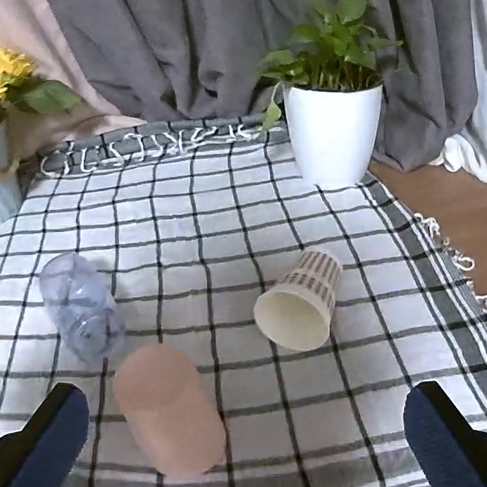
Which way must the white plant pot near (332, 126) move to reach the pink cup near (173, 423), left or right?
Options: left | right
left
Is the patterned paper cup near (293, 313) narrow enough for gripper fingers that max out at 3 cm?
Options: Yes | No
No
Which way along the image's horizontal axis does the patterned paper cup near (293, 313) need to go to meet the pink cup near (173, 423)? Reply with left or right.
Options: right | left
left
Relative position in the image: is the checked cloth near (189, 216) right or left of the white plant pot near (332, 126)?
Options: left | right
left
